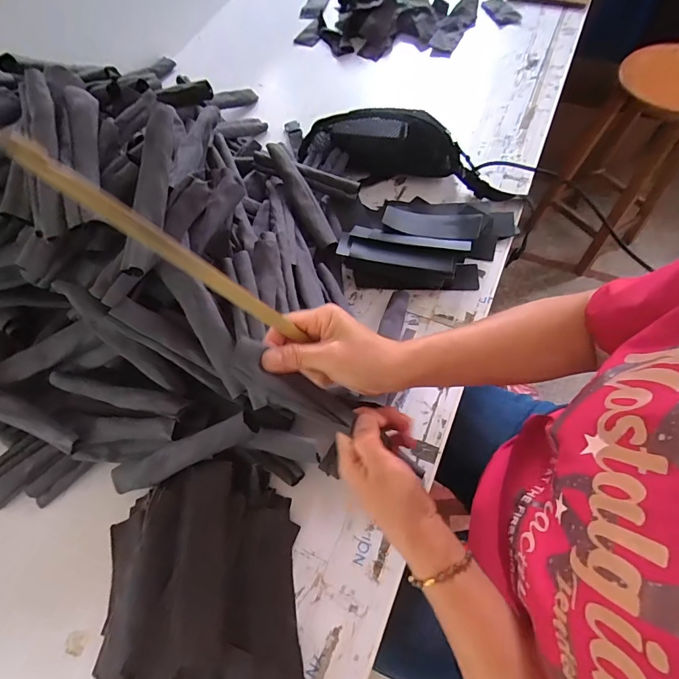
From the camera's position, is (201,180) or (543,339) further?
(201,180)

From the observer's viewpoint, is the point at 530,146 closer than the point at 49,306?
No

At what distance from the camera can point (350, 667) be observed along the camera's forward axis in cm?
41.4

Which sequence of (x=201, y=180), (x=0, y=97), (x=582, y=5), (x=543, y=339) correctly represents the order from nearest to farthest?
(x=543, y=339)
(x=201, y=180)
(x=0, y=97)
(x=582, y=5)

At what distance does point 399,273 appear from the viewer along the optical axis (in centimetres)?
60.9

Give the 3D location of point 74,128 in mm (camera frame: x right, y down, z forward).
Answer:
(-287, -229, 439)

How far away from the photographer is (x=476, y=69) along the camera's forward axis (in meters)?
0.915

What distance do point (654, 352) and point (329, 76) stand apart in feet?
3.303

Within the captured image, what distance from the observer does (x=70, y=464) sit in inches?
20.36

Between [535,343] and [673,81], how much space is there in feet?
4.108

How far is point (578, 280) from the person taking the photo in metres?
1.528

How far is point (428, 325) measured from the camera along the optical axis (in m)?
0.599

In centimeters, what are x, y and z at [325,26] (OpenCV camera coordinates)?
(-3.3, -76.5, 98.8)

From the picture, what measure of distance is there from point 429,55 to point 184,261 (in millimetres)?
933

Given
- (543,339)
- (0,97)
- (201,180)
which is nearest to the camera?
(543,339)

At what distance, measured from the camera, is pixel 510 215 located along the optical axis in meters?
0.674

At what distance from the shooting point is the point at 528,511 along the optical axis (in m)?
0.339

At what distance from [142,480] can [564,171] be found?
4.912ft

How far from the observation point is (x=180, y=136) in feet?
1.763

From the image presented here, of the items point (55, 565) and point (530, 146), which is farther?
point (530, 146)

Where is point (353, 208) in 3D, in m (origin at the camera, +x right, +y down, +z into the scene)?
(0.023, -0.209, 0.647)

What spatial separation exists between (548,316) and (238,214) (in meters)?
0.411

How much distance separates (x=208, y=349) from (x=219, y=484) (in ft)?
0.519
